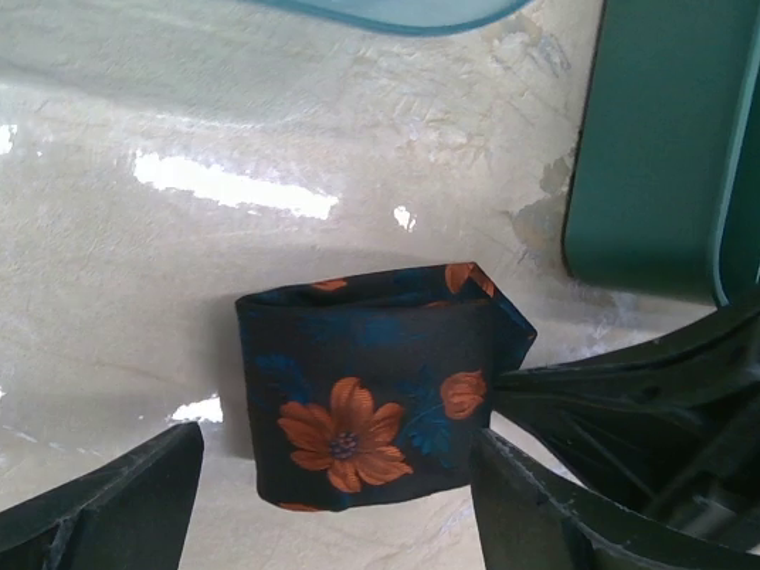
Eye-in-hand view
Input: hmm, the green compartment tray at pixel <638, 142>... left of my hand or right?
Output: Right.
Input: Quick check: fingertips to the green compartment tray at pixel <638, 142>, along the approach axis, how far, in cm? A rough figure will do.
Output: The green compartment tray at pixel <638, 142>: 13 cm.
